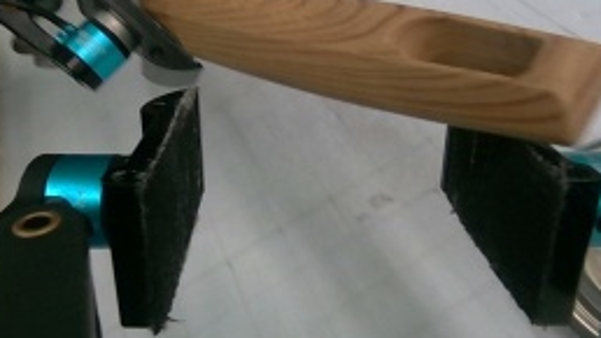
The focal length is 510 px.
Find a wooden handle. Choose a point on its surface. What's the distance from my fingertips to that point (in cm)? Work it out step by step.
Where the fingertips would meet: at (313, 136), depth ~ 11.2 cm
Wooden handle: at (462, 71), depth ~ 8.2 cm
Forward = object depth - fingertip depth = 8.2 - 11.2 = -3.0 cm
Right of the fingertips ~ 2.2 cm
Down from the fingertips ~ -1.2 cm
Total distance = sqrt(forward**2 + right**2 + down**2) = sqrt((-3.0)**2 + 2.2**2 + (-1.2)**2) = 3.9 cm
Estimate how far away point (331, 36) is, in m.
0.097
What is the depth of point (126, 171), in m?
0.074
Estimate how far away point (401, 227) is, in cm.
18.7
